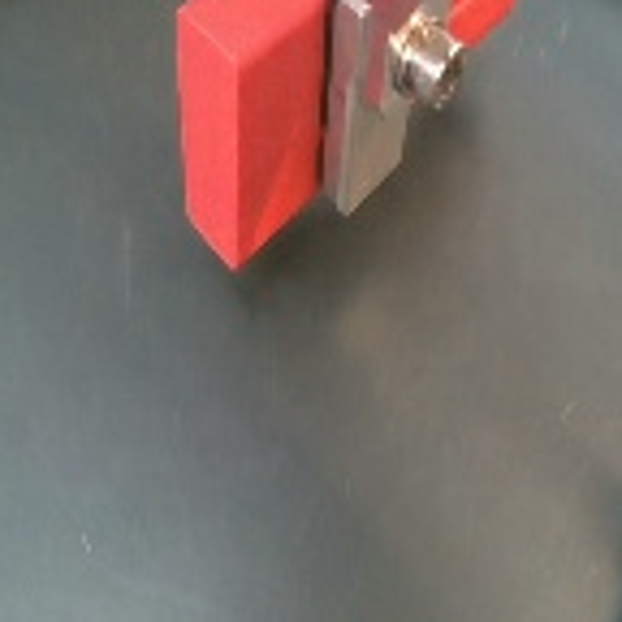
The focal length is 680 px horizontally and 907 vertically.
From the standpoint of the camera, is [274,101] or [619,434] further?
[619,434]

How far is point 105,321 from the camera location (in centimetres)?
14.5

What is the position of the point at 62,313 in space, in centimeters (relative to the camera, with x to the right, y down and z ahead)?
(-5.4, 0.0, 14.5)

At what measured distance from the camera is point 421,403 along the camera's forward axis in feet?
0.464

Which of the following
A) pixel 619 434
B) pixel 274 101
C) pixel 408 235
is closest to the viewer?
pixel 274 101

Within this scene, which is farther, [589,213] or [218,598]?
[589,213]

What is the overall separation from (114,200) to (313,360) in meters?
0.058

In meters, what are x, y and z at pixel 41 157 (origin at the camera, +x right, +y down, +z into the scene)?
(-0.068, -0.029, 0.165)

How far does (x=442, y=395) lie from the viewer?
0.469ft

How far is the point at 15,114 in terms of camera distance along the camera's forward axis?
0.171m

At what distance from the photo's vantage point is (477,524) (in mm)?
130

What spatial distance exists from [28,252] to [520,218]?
11.8 centimetres

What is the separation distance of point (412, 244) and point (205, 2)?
6.9 cm

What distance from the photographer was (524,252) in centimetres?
16.3

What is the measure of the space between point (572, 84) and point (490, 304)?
7.0cm

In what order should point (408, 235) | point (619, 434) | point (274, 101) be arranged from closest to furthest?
point (274, 101), point (619, 434), point (408, 235)

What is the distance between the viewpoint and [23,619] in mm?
115

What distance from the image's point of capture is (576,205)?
172mm

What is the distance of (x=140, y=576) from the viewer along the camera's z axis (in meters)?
0.120

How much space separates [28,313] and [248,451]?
2.13 inches

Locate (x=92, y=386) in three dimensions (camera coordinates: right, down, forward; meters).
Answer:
(-0.045, 0.012, 0.137)

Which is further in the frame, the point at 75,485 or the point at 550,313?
the point at 550,313

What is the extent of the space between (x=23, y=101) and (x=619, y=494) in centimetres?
15.7
